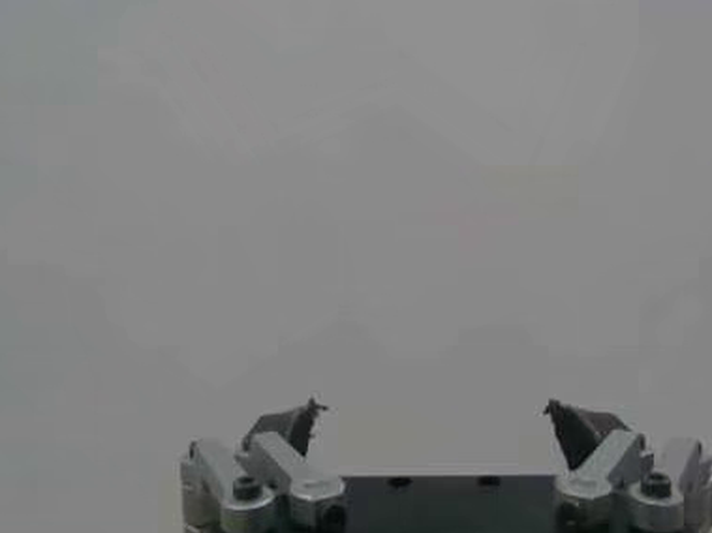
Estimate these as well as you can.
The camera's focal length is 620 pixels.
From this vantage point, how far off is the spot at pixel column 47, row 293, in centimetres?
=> ~72.4 centimetres
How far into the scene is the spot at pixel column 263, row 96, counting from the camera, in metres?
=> ~0.753 metres
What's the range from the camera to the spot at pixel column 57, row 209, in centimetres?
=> ~73.3 centimetres
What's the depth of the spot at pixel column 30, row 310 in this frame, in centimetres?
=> ~72.2 centimetres
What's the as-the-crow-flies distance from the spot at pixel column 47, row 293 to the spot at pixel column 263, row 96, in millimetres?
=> ~336 millimetres
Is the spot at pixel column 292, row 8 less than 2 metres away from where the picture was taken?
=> yes
